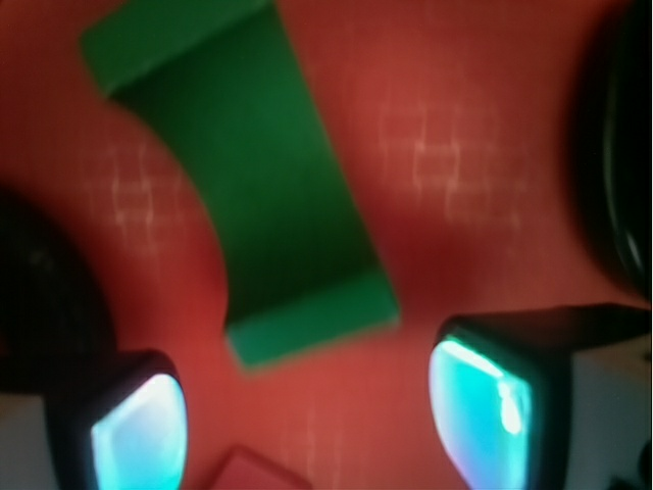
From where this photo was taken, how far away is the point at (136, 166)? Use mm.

81 millimeters or so.

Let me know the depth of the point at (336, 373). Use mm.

It's about 94 millimeters away.

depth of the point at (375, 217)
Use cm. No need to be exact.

Somewhere near 8 centimeters.

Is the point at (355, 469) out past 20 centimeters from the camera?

No.

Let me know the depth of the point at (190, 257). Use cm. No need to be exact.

Close to 9 centimeters.

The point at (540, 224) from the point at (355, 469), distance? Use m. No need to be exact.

My estimate is 0.09 meters.

